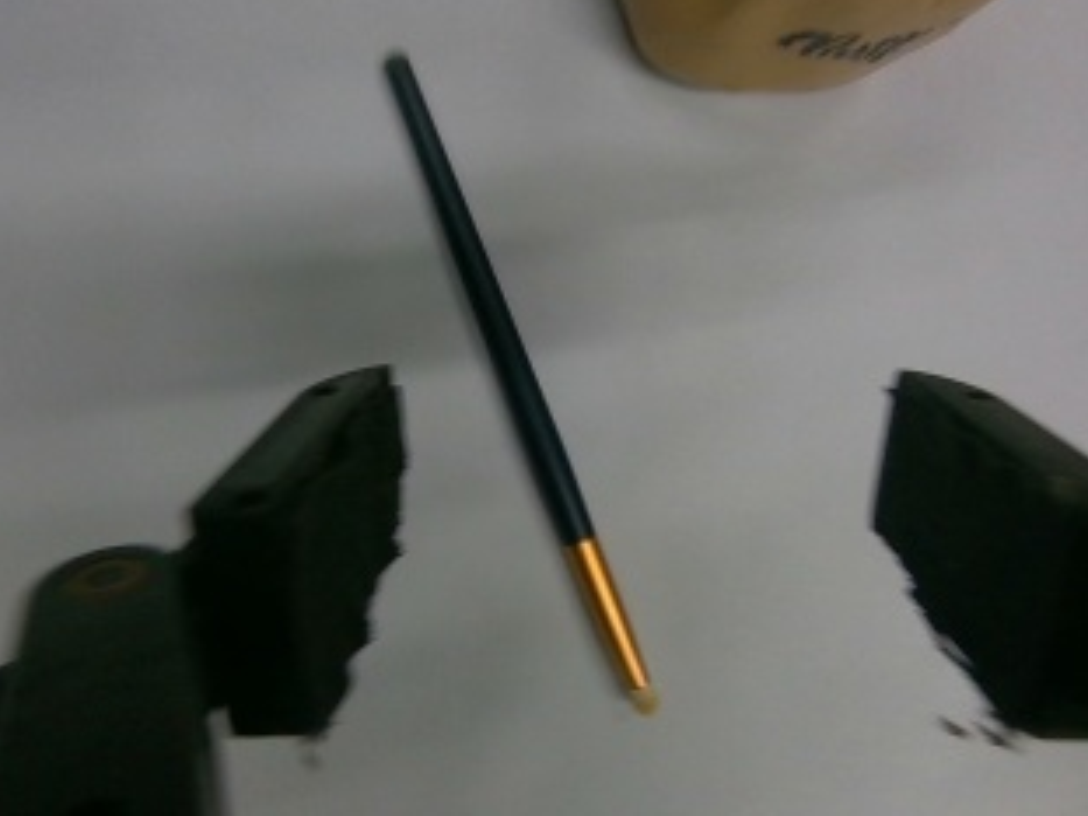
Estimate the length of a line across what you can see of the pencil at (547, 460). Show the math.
Physical size ≈ 15.3 cm
Opposite edges: (391, 56), (645, 712)
Size in the image = √((645 − 391)² + (712 − 56)²) = 703 px
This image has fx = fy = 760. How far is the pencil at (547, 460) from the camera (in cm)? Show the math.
Distance from the camera = focal length × physical size ÷ size in the image = 760 × 15.3 ÷ 703 = 16.5 cm
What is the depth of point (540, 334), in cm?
16.8
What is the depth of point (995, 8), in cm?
20.8
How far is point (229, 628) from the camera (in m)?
0.071
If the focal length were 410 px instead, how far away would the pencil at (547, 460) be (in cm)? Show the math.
Distance from the camera = focal length × physical size ÷ size in the image = 410 × 15.3 ÷ 703 = 8.9 cm
